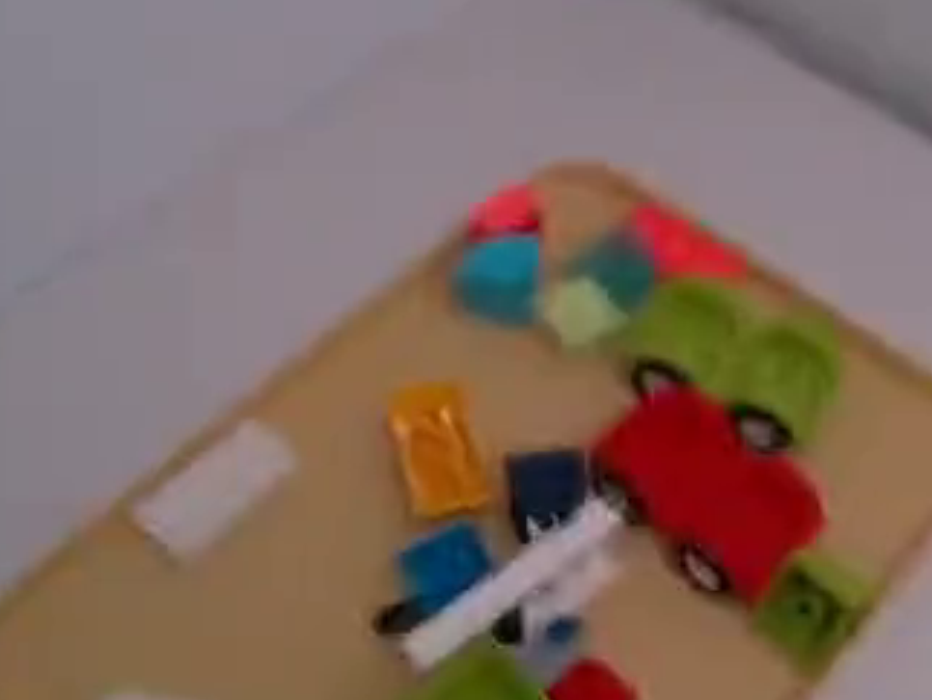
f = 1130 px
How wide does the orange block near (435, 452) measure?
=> 3.4cm
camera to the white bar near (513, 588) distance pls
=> 42.2cm
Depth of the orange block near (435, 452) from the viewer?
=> 47.5cm
